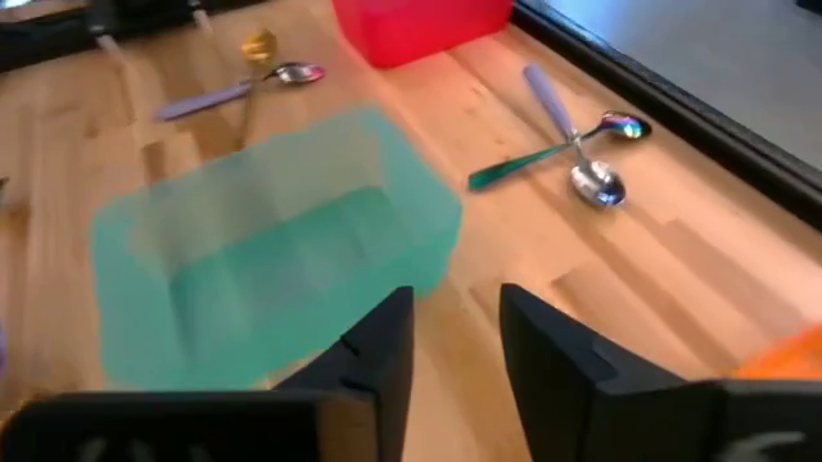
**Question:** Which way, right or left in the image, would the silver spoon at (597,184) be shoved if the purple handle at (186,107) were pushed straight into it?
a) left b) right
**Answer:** b

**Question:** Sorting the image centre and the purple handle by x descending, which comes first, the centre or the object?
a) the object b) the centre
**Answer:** b

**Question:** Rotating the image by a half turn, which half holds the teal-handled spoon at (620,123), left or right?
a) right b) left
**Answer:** b

